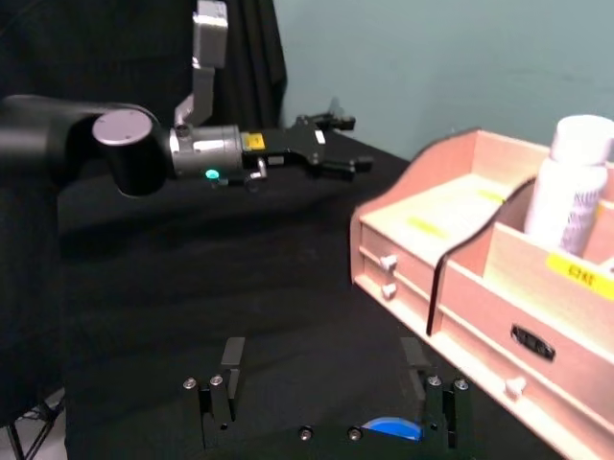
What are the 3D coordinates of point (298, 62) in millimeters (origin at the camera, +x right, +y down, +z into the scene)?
(-14, -421, 945)

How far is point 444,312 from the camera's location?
0.322 metres

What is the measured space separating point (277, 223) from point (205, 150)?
17.5cm

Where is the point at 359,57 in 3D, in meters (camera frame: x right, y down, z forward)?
(0.110, -0.347, 0.753)

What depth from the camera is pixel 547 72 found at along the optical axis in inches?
18.43

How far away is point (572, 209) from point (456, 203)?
131 mm

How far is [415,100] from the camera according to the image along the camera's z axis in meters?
0.664

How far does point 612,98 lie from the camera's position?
42.0 centimetres

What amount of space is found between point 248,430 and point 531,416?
0.693ft

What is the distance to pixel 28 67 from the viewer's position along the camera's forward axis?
75.0 cm

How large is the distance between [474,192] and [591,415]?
243mm

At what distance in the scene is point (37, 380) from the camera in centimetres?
87.9

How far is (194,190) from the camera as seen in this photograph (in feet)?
2.201

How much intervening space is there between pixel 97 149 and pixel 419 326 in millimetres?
383

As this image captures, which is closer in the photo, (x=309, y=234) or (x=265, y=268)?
(x=265, y=268)

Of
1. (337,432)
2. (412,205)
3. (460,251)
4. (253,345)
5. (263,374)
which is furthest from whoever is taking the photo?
(412,205)

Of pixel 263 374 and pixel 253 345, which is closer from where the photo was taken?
pixel 263 374

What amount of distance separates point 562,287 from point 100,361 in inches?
15.92

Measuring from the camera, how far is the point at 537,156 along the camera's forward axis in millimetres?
379

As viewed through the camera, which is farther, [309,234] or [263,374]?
[309,234]

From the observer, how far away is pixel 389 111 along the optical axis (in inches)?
28.63

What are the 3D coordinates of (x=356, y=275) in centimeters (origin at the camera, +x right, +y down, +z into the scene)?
(5.8, 5.0, 42.1)

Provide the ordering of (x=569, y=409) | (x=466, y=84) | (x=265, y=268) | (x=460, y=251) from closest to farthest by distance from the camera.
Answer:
(x=569, y=409) → (x=460, y=251) → (x=265, y=268) → (x=466, y=84)
